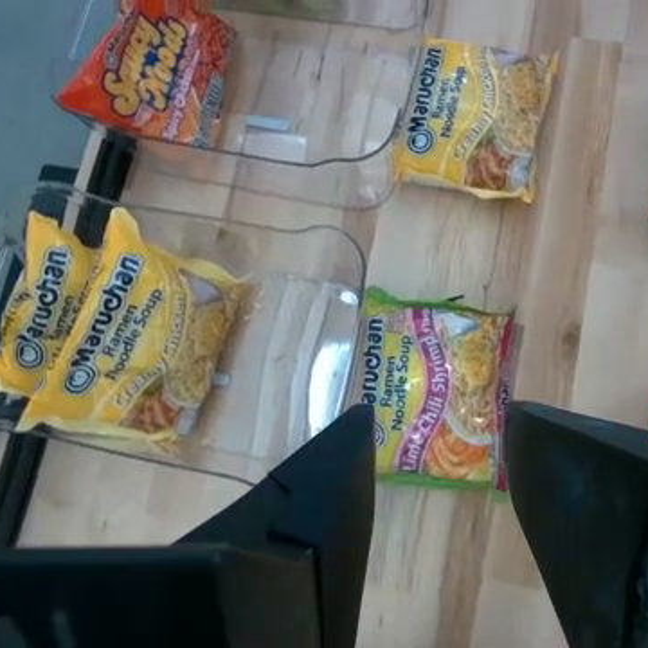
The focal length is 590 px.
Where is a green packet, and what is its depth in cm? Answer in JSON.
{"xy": [434, 342], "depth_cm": 42.6}
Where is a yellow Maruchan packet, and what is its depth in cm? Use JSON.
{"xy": [481, 87], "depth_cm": 46.0}
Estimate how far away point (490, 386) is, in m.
0.421
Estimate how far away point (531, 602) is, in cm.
41.7
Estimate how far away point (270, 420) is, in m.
0.458
